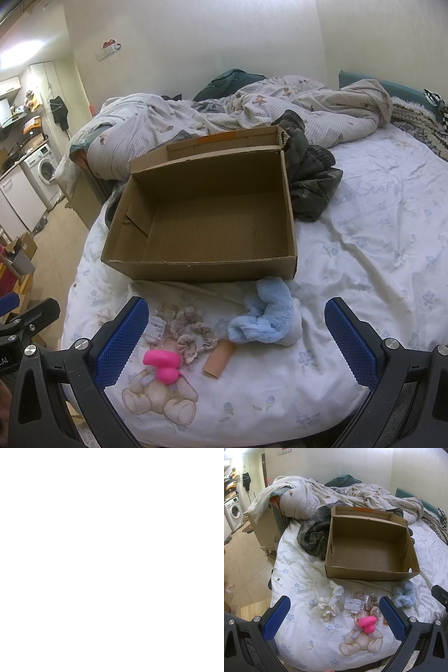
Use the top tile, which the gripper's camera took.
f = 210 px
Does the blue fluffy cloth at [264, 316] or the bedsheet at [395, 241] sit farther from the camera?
bedsheet
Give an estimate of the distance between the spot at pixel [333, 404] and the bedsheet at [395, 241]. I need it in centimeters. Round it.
28
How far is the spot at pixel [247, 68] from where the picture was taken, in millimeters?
1369
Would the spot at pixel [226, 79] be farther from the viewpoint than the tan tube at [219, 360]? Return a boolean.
true
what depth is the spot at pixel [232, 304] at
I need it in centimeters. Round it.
28
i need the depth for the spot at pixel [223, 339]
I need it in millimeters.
247
